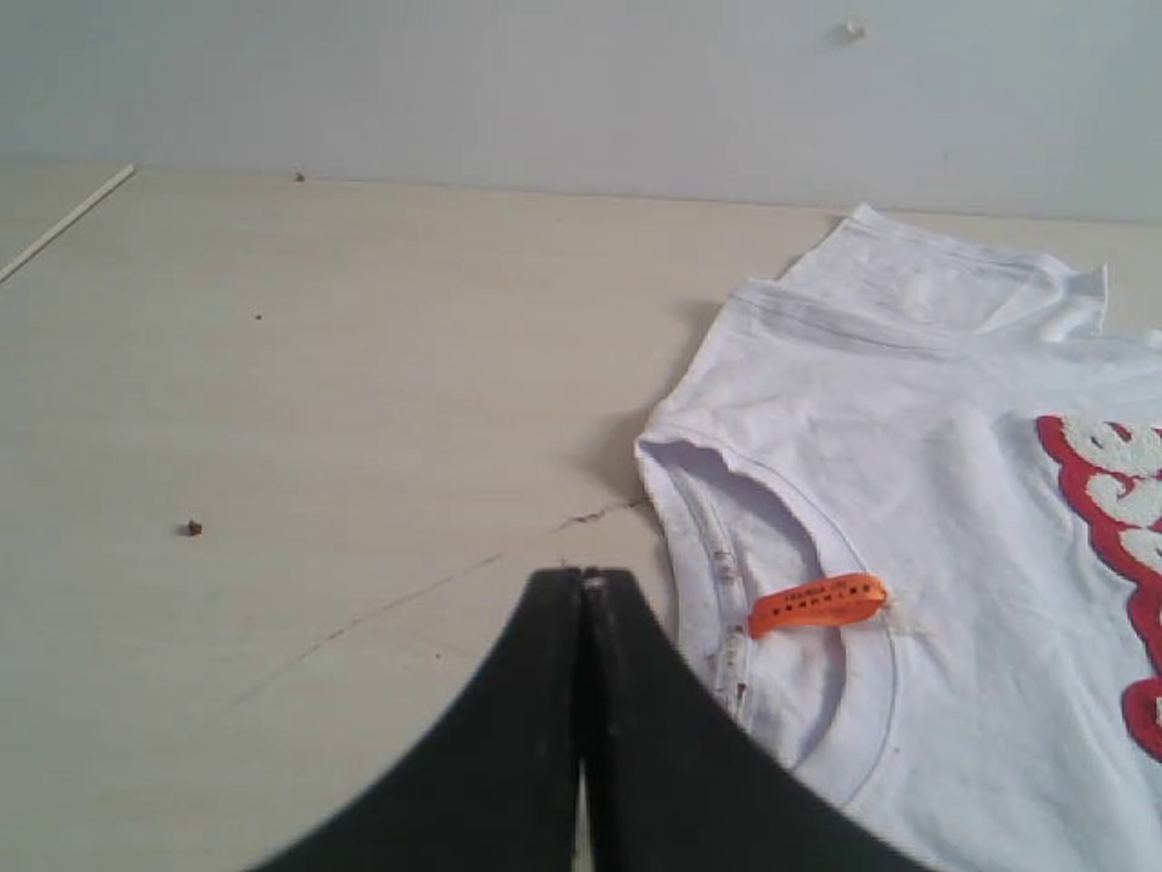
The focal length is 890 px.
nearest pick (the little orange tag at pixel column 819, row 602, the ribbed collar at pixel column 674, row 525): The little orange tag.
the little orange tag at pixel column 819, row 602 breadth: 1.5 cm.
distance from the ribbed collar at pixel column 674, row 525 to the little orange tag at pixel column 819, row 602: 7.5 cm.
